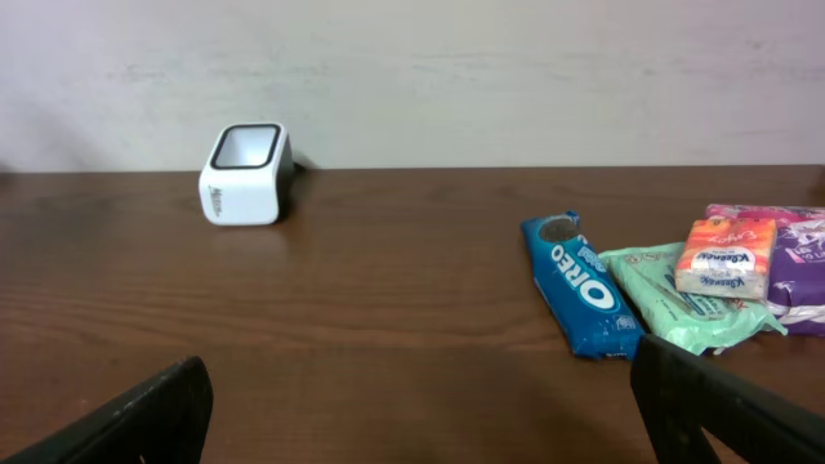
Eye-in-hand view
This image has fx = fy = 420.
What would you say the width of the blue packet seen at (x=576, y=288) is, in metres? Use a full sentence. Width-wise, the blue packet seen at (x=576, y=288) comes in at 0.053 metres.
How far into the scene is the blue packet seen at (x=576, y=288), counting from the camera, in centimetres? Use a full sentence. The blue packet seen at (x=576, y=288) appears at a camera distance of 33.2 centimetres.
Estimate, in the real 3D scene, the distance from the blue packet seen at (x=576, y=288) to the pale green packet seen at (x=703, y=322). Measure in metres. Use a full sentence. As the crow flies, the blue packet seen at (x=576, y=288) to the pale green packet seen at (x=703, y=322) is 0.086 metres.
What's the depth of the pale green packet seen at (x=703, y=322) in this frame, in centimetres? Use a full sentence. From the viewpoint of this photo, the pale green packet seen at (x=703, y=322) is 29.1 centimetres away.
